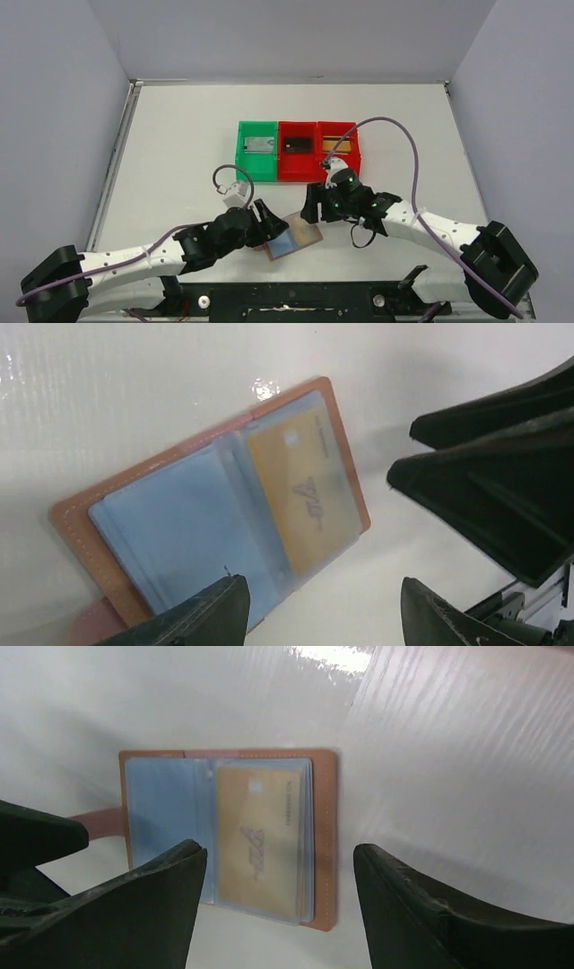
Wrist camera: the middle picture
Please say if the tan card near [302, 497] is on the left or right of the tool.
left
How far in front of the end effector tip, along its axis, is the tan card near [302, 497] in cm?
8.2
